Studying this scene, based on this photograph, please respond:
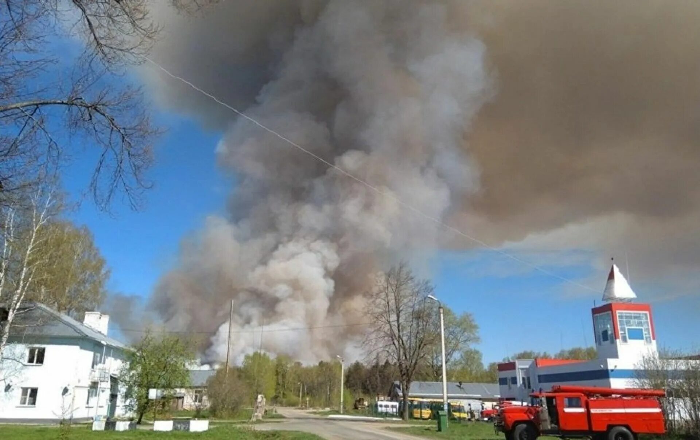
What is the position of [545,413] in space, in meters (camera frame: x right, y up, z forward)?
(6.71, -6.62, 17.52)

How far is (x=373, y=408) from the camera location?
199ft

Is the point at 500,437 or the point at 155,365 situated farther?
the point at 155,365

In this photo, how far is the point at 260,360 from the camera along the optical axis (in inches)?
2596

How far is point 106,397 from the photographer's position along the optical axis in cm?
3569

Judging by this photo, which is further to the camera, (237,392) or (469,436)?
(237,392)

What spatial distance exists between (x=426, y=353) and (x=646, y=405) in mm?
25922

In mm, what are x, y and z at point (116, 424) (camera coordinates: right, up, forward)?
(-10112, -8871, 22172)

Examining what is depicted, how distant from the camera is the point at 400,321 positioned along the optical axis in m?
42.1

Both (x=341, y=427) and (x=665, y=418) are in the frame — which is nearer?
(x=665, y=418)

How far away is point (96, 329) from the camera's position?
126 feet

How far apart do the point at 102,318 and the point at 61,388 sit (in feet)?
37.5

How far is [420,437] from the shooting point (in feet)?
68.6

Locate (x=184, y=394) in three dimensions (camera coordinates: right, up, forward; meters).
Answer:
(-12.22, -12.93, 37.78)

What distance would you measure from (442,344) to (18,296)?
21155 mm

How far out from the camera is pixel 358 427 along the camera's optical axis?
26.5m

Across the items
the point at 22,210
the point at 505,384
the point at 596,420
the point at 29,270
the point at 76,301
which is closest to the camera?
the point at 22,210

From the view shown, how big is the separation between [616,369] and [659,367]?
17089mm

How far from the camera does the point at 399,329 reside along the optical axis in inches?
1646

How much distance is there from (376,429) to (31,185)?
2082cm

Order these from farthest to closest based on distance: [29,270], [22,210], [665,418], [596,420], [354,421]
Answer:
1. [354,421]
2. [29,270]
3. [665,418]
4. [596,420]
5. [22,210]

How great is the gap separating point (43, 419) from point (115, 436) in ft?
45.1

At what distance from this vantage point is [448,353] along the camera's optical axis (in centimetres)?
6066
